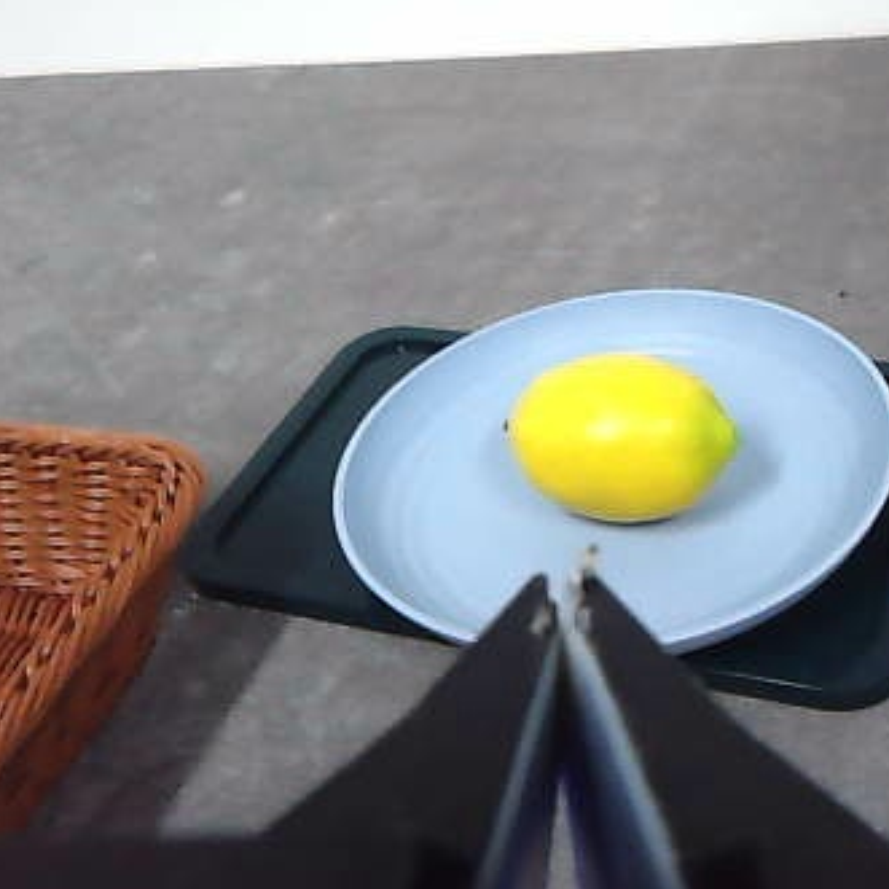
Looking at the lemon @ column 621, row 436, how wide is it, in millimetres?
about 76 mm
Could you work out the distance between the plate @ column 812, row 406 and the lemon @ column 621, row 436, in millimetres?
about 92 mm
